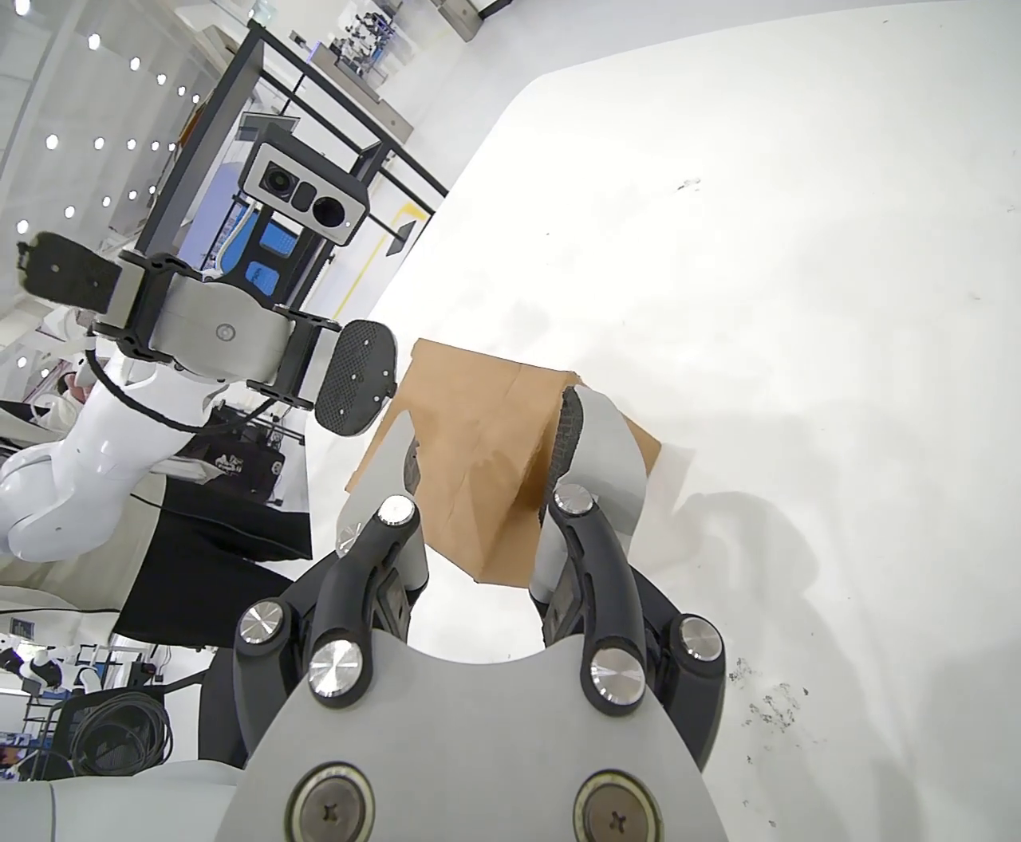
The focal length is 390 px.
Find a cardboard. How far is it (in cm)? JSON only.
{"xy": [483, 416], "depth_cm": 14.4}
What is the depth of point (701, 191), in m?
0.217
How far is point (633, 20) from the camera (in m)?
1.543
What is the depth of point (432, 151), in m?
2.751
